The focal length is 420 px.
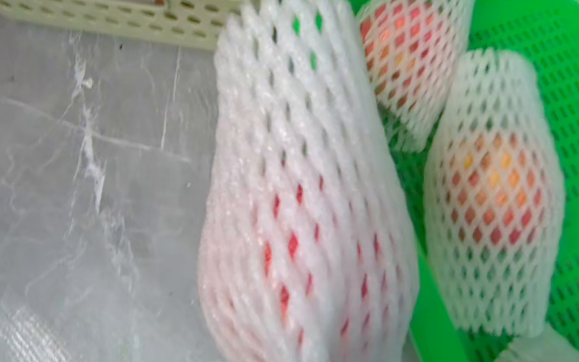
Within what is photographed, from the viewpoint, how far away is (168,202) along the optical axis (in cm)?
27.0

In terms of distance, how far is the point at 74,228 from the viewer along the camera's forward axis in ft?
0.88

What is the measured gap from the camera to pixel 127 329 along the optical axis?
0.25 m

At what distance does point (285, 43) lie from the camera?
10.7 cm

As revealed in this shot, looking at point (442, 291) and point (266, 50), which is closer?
point (266, 50)

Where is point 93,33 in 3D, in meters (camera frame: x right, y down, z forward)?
(-0.139, -0.099, 0.302)

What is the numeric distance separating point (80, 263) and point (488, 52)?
0.845ft

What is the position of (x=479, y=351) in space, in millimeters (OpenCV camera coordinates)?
(101, 83, 220)

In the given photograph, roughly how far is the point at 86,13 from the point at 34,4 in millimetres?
34

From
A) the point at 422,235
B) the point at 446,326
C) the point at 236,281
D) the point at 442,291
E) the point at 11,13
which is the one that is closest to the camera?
the point at 236,281

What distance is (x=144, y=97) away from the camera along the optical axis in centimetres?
28.8

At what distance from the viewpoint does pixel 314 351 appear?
0.09 meters

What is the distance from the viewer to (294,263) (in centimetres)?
9.3

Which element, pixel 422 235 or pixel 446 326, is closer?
pixel 446 326

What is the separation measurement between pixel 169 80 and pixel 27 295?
14.9 centimetres

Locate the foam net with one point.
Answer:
(304,191)

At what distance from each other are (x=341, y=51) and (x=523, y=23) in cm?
25.3

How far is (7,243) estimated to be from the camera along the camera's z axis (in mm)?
267
